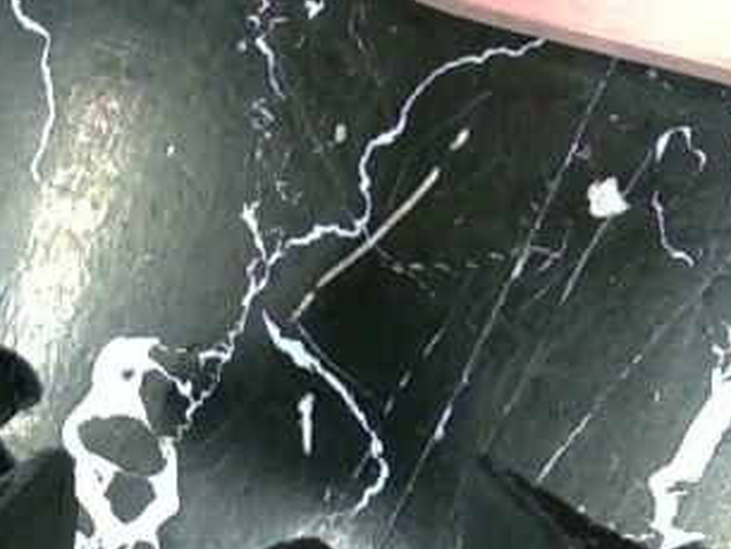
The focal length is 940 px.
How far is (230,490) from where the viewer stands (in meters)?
0.173

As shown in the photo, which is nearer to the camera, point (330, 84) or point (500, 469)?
point (500, 469)

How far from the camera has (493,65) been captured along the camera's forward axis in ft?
0.530

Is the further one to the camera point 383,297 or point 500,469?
point 383,297

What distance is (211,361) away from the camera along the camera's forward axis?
0.170m

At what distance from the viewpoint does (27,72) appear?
16.5 cm

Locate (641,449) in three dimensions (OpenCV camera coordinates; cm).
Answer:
(4.9, 3.1, 16.9)

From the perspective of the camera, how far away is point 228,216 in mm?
167

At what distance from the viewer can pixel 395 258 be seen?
166mm

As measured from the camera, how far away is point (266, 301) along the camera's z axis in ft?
0.552

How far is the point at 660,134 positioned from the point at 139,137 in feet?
0.290

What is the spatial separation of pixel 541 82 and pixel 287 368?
6.6 centimetres

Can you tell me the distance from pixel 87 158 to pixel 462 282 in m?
0.070

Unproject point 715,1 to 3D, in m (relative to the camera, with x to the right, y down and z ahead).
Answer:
(0.045, -0.035, 0.130)

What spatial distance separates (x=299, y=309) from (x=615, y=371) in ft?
0.185

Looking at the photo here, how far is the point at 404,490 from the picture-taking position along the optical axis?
0.172m

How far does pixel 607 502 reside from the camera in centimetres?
17.0

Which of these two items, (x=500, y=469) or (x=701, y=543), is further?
(x=701, y=543)

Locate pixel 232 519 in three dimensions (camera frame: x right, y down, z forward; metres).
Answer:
(-0.025, 0.047, 0.174)

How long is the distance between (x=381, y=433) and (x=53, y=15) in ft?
0.310

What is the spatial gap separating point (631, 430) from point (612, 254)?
3.2cm
